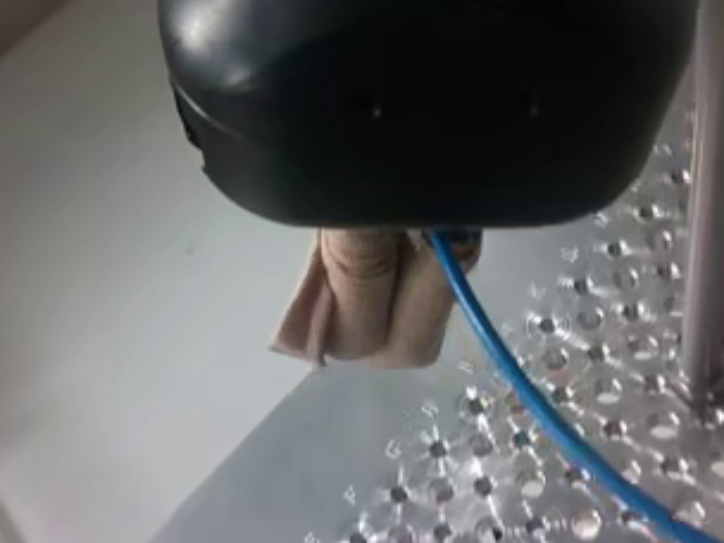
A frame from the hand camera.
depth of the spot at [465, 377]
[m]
0.26 m.

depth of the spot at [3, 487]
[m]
1.17 m.

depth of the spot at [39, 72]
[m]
1.99 m.

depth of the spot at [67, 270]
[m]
1.45 m.

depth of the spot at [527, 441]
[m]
0.24 m.

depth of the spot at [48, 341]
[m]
1.34 m.

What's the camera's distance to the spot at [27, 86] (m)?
1.96 m.

